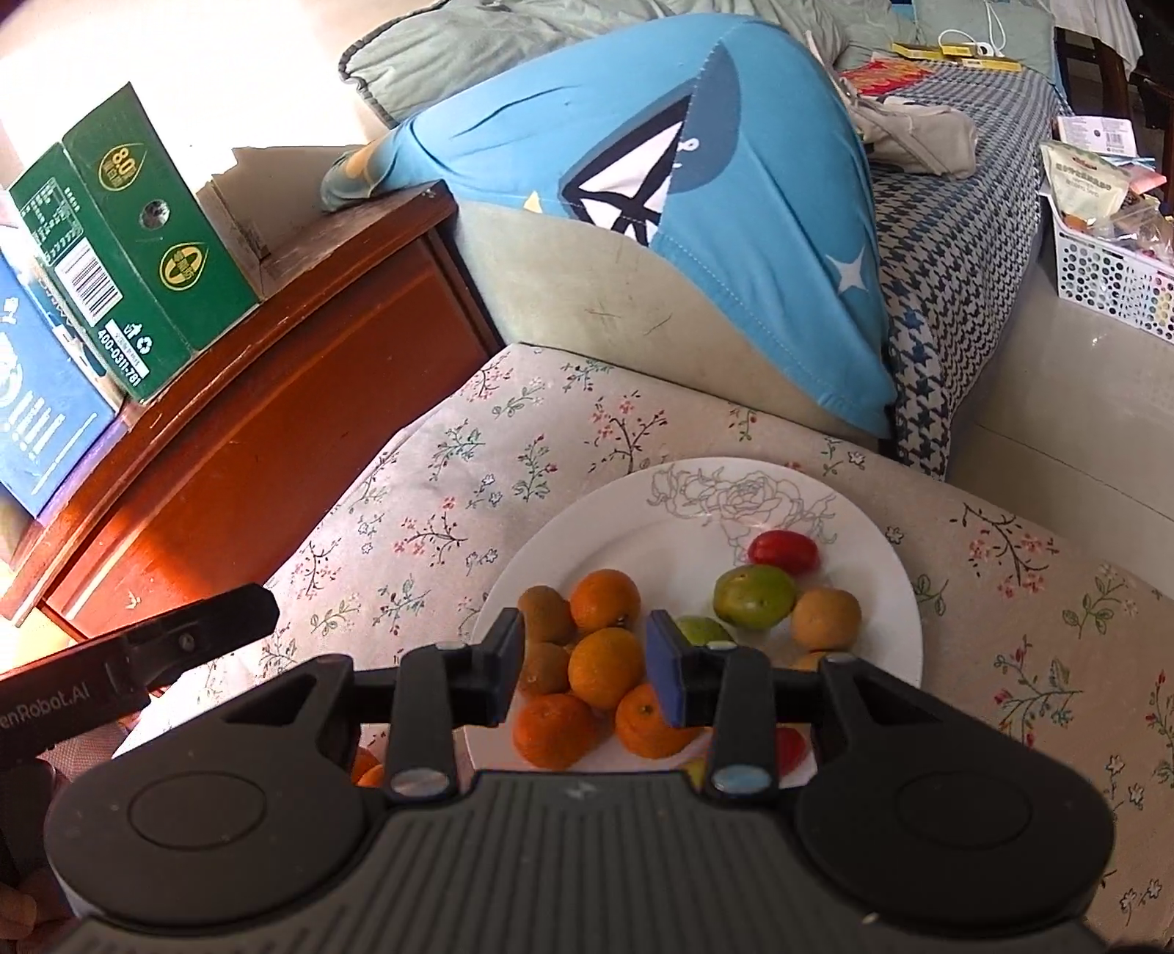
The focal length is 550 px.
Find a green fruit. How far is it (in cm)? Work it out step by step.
Pixel: (756, 596)
Endpoints: (756, 564), (756, 631)
Span in the image = 631 - 564 = 67 px
Actual span ≈ 2.7 cm
Distance = focal length · actual span / span in the image = 550 · 2.7 / 67 = 22.2 cm
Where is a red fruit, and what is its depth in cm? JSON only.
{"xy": [784, 552], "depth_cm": 21.8}
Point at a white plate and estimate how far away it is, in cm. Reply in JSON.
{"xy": [844, 507], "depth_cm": 22.7}
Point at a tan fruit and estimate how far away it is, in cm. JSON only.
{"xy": [826, 618], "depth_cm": 18.6}
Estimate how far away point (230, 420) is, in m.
0.335
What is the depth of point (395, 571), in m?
0.341
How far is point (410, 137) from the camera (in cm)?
34.4
